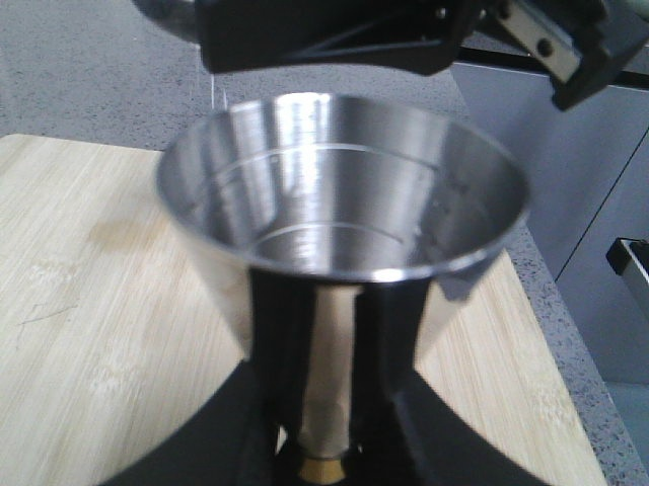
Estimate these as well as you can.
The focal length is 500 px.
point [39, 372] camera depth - 17.1 centimeters
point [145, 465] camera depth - 6.0 centimeters
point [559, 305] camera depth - 26.8 centimeters
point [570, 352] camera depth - 24.2 centimeters
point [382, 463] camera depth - 7.8 centimeters
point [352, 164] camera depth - 10.2 centimeters
